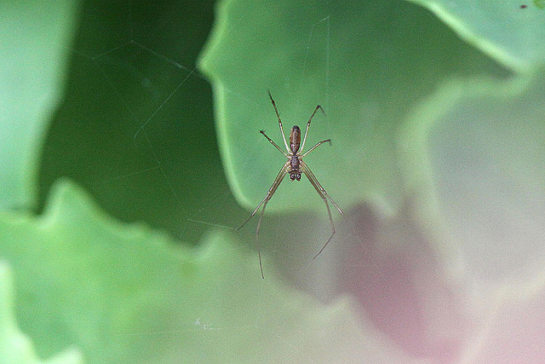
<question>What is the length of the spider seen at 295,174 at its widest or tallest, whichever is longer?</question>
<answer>It's about 1.0 in long.</answer>
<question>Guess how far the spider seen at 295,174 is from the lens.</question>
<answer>The depth is 3.8 in.</answer>
